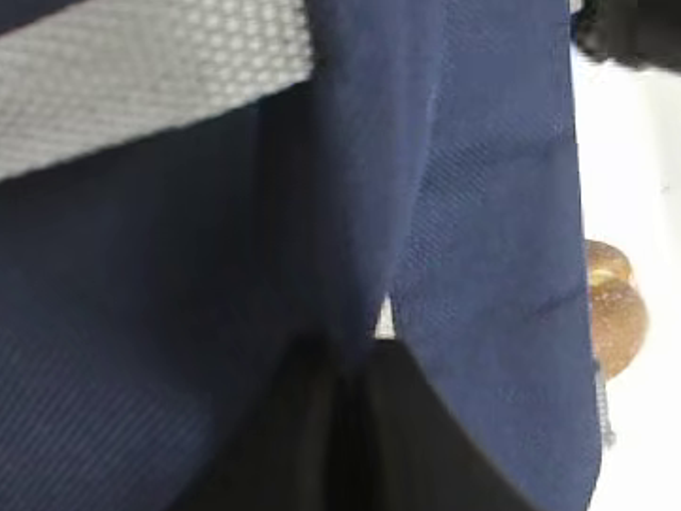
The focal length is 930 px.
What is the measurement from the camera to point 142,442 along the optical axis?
0.402ft

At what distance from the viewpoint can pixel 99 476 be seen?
0.121 metres

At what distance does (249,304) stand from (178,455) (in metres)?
0.022

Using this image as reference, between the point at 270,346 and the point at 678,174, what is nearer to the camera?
the point at 270,346

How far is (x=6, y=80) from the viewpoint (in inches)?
4.04

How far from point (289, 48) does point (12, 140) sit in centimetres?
3.4

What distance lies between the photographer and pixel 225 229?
123 millimetres

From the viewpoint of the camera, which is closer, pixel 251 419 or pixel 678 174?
pixel 251 419

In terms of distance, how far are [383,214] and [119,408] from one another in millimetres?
43

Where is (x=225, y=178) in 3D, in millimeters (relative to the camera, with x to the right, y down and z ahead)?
(-15, -10, 121)

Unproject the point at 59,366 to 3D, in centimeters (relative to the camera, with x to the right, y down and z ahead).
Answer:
(-3.6, 1.4, 11.9)

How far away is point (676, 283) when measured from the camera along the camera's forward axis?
50.3 cm

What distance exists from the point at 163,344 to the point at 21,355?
0.018m

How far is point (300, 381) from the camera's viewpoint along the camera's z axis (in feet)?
0.339

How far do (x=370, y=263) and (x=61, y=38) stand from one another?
4.3 centimetres

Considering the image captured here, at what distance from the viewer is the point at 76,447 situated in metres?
0.120

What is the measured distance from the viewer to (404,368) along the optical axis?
0.109 m

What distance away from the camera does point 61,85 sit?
0.338ft

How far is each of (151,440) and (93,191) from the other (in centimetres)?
3.3

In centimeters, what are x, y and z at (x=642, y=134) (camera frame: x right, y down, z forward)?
(15.4, -6.2, 47.3)
